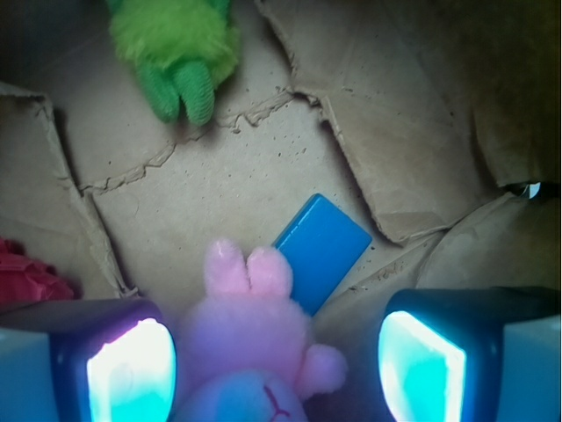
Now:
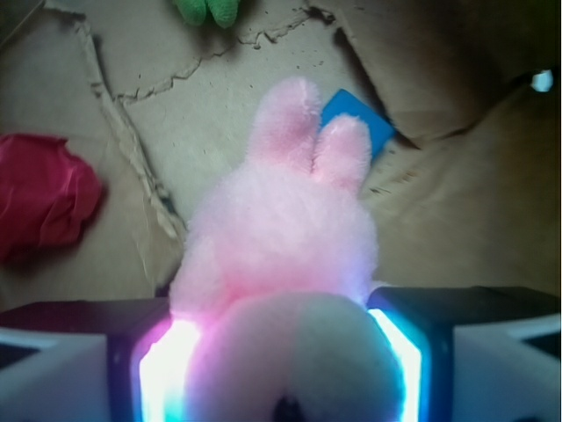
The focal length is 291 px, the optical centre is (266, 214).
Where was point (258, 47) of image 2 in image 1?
[238, 130]
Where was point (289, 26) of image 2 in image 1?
[271, 108]
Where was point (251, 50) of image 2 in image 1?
[230, 134]
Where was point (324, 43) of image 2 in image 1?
[308, 128]
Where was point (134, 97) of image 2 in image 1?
[104, 188]
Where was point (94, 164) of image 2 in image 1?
[65, 260]
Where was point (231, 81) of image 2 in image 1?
[208, 170]
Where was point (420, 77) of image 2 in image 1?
[407, 174]
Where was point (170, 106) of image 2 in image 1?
[144, 198]
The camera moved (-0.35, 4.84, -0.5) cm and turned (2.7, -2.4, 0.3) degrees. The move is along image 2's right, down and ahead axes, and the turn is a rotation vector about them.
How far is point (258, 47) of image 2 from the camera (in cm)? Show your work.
Same point in image 1: (238, 130)
Lens distortion: small
Without the rotation = (238, 130) rotated by (-2.7, 2.4, -0.3) degrees = (250, 145)
Disparity in y = 145 - 47 = 98 px
Pixels from centre = 145 - 214 = -69 px
Depth = (focal length × move down - pixels from centre × move ahead) / disparity = (291 × 4.84 - (-69) × (-0.5)) / 98 = (1408.44 - 34.5) / 98 = 1373.94 / 98 = 14.0 cm
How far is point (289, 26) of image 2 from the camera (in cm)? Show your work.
Same point in image 1: (271, 108)
Lens distortion: too large to triangulate
Depth ≈ 13.2 cm
